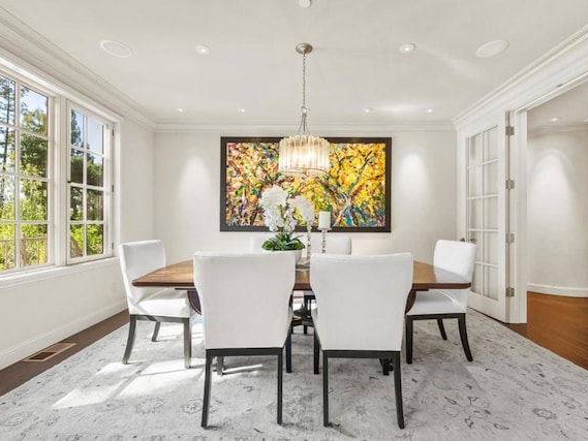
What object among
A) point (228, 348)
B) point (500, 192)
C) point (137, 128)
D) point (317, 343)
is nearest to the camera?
point (228, 348)

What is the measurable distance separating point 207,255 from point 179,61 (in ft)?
6.58

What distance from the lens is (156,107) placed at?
12.5 feet

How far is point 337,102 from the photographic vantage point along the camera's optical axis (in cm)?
348

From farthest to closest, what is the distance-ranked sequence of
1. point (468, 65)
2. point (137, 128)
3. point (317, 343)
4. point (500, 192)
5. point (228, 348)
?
point (137, 128), point (500, 192), point (468, 65), point (317, 343), point (228, 348)

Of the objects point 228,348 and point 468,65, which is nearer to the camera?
point 228,348

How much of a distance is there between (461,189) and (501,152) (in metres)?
0.86

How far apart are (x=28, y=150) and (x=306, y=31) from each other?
247 centimetres

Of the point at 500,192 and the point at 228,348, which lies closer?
the point at 228,348

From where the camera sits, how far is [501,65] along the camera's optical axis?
2617mm

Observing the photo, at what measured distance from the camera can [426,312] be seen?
219 centimetres

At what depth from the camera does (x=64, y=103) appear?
113 inches

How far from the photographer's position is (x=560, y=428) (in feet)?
4.94

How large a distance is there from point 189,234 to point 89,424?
2.87m

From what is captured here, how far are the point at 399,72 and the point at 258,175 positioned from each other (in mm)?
2193

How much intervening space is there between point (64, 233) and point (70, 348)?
3.38 ft

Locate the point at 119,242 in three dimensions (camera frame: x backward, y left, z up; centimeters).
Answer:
(-360, 206, -26)

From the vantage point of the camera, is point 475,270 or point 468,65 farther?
point 475,270

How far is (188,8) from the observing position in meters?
1.96

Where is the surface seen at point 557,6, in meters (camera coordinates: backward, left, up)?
(-1.85, -1.67, 1.36)

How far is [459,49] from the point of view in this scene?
2358 millimetres

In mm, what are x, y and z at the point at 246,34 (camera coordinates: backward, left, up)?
(-2215, 348, 1368)

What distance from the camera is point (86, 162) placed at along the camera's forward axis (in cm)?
318
